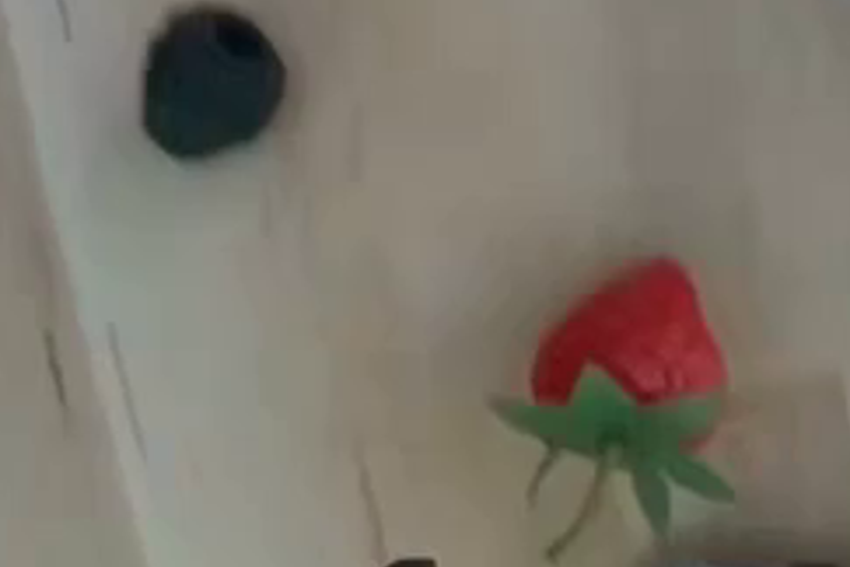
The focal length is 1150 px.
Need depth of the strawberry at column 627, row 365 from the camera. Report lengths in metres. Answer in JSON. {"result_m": 0.196}
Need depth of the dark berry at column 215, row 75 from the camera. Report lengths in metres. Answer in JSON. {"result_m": 0.191}
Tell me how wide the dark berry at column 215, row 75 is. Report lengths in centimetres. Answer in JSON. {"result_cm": 2.4}
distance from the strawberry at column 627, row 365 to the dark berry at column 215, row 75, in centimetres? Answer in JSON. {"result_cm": 8.5}
